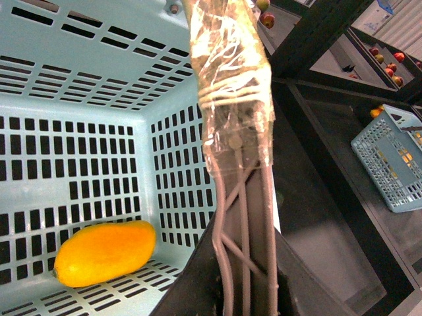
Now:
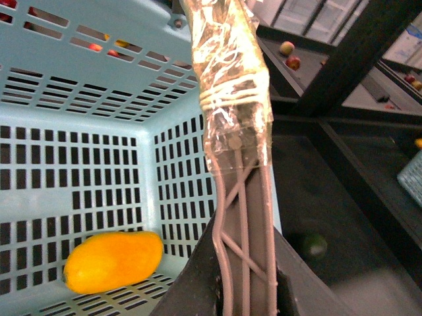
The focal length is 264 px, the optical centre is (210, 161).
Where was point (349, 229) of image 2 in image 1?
[304, 187]
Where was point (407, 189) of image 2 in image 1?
[358, 154]
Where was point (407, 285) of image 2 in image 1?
[346, 235]
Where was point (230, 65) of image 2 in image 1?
moved
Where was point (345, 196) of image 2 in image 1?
[303, 157]
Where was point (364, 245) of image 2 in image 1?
[316, 201]
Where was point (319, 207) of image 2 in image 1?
[279, 165]
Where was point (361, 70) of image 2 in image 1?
[333, 32]
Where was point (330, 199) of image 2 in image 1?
[289, 158]
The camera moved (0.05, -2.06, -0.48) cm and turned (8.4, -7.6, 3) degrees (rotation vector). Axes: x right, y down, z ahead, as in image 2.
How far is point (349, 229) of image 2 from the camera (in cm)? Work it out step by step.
In image 1: (304, 187)
Lens distortion: small
Corrected for the turn = (304, 187) rotated by (-8.4, 7.6, -3) degrees = (351, 223)
Shift in y = 223 - 229 = -6 px, too small to triangulate
Depth ≈ 77.6 cm
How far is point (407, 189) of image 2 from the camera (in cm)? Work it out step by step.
In image 1: (358, 154)
Lens distortion: small
Corrected for the turn = (358, 154) rotated by (-8.4, 7.6, -3) degrees = (409, 185)
Shift in y = 185 - 189 = -4 px, too small to triangulate
Depth ≈ 107.3 cm
